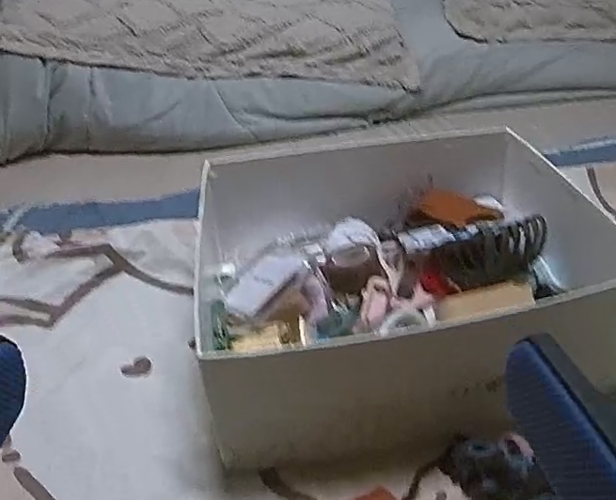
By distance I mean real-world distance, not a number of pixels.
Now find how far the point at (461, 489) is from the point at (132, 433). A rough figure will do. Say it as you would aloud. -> Twenty-three centimetres
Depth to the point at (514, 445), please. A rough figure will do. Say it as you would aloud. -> Thirty-five centimetres
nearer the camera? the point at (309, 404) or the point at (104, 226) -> The point at (309, 404)
